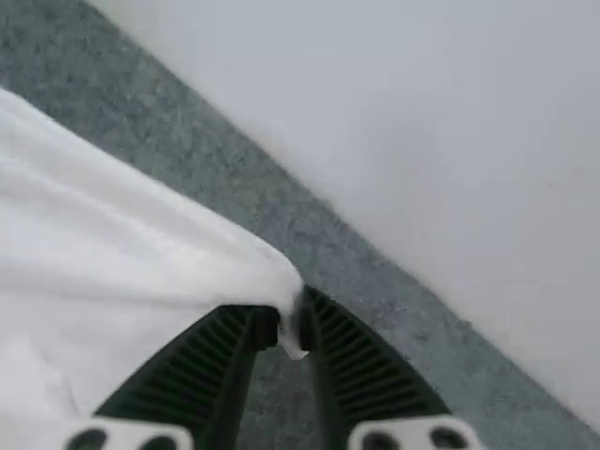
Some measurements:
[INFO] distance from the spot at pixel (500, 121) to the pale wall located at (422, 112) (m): 0.04
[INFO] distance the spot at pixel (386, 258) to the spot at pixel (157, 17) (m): 0.21
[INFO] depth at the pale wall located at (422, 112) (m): 0.22
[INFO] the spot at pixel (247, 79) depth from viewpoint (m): 0.25
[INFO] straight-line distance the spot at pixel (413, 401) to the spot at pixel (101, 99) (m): 0.22
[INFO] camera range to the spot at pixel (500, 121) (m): 0.21
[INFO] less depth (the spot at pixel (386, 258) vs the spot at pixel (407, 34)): spot at pixel (407, 34)
